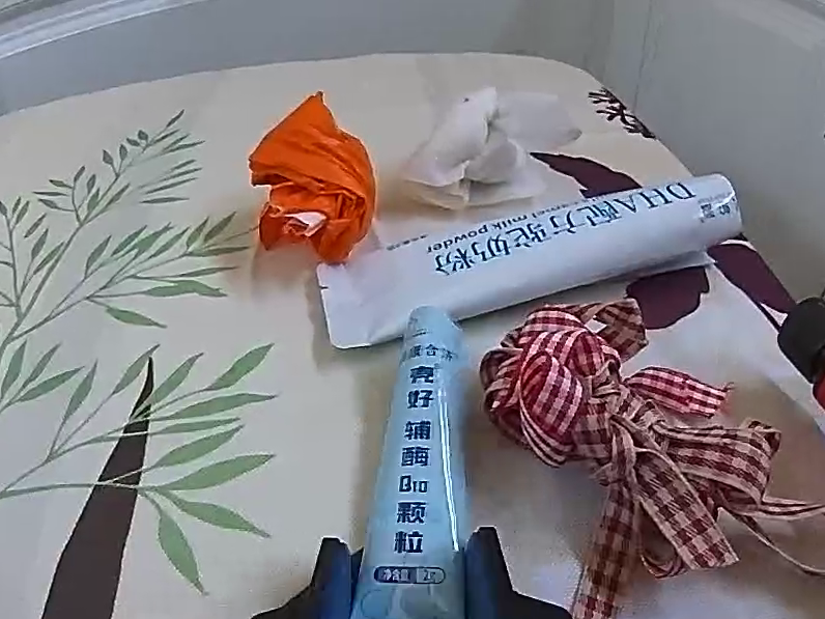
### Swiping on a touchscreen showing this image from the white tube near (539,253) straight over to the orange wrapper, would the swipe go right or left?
left

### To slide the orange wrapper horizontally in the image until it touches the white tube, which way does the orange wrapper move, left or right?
right

